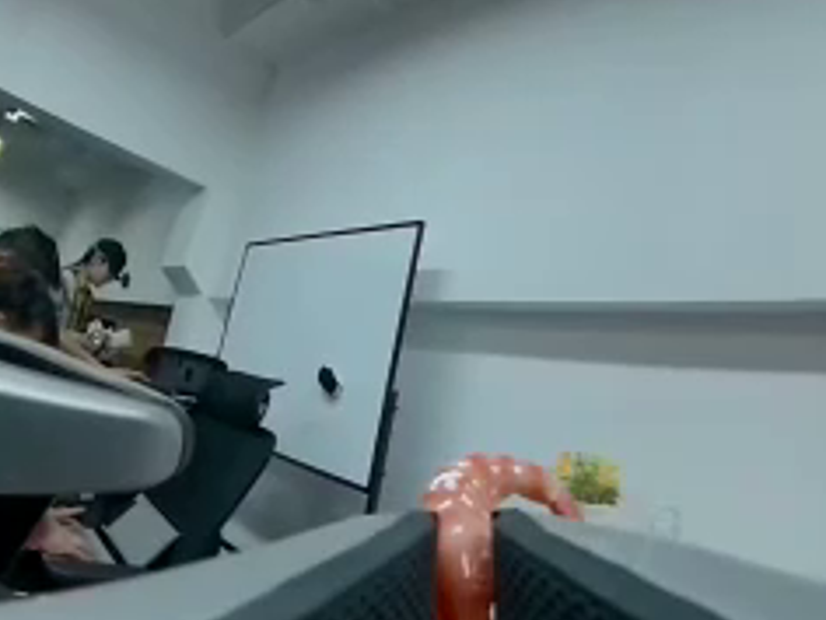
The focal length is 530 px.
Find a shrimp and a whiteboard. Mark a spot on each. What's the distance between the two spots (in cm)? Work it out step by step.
Shrimp: at (470, 583), depth ≈ 9.8 cm
Whiteboard: at (323, 299), depth ≈ 177.5 cm
Gap in the image plane ≈ 49.7 cm
Depth gap = 177.5 − 9.8 = 167.7 cm
Total distance = √(gap in the image plane² + depth gap²) = √(49.7² + 167.7²) = 174.9 cm
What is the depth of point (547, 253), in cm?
146.9
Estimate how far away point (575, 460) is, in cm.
113.9
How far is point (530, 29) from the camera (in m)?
1.743
